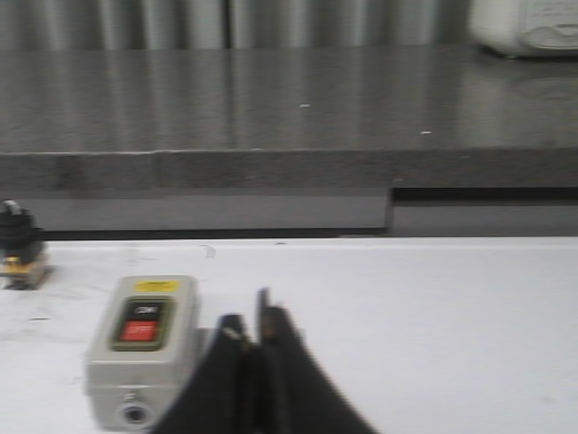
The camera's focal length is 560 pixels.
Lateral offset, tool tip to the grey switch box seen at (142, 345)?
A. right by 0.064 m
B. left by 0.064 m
B
